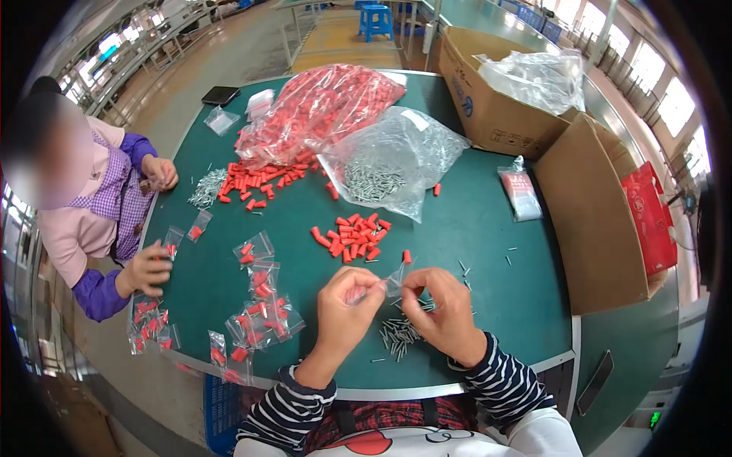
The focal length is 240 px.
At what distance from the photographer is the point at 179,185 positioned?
444 mm

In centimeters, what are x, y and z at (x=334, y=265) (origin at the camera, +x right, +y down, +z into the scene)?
(-3.9, 5.2, 36.7)

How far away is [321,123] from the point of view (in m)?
0.419

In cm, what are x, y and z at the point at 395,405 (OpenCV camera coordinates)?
(6.0, 29.0, 31.1)

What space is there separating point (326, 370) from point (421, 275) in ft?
0.533

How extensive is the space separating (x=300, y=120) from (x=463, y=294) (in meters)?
0.420

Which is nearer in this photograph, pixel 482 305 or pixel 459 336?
pixel 459 336

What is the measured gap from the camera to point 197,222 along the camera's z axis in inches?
15.85

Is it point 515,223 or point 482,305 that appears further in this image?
point 515,223

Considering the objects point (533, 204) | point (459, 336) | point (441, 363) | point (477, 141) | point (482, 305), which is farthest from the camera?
point (477, 141)

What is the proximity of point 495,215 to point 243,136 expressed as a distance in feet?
1.609

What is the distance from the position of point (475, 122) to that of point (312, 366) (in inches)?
20.30

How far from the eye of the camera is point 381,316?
0.337 m

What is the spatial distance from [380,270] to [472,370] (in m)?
0.206

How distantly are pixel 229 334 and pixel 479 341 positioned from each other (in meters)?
0.382

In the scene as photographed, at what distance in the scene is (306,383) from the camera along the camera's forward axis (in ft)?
0.808

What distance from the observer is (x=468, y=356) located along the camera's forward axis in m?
0.230

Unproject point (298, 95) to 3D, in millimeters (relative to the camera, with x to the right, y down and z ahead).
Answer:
(-131, -295, 428)

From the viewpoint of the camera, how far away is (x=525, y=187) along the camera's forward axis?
387 mm

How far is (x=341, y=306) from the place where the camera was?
25.3 cm

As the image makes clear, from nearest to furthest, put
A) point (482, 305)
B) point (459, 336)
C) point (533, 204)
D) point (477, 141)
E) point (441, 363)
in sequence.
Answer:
1. point (459, 336)
2. point (441, 363)
3. point (482, 305)
4. point (533, 204)
5. point (477, 141)

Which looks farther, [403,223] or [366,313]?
[403,223]

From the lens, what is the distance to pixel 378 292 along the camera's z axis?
0.271 m
